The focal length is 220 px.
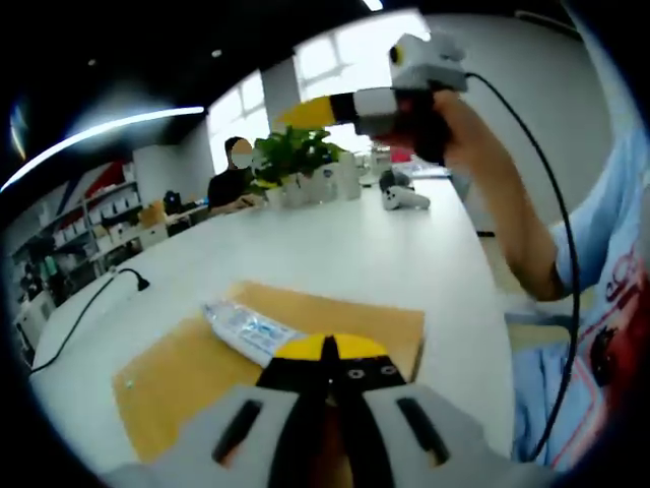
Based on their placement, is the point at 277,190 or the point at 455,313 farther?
the point at 277,190

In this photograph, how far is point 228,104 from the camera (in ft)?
9.45

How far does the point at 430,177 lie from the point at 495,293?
1.03 metres

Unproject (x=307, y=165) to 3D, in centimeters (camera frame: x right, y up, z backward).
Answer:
(-9.3, 29.9, -78.9)

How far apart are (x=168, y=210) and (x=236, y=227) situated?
3107 mm

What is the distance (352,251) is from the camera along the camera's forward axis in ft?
1.12

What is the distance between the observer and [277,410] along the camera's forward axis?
51 mm

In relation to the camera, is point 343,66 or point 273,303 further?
point 343,66

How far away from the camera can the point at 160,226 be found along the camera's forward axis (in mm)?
2018

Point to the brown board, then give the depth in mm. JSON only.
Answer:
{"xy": [183, 371], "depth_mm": 112}

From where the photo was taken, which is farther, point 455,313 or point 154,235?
point 154,235

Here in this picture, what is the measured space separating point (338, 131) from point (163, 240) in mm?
2578

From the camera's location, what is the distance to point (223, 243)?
0.53 m

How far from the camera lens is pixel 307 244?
40.9cm

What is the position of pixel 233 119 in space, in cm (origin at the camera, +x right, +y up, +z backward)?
(-170.6, 212.8, -296.5)

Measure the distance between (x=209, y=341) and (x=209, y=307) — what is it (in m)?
0.03

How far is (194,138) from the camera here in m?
3.60

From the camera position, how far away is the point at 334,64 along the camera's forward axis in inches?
76.10
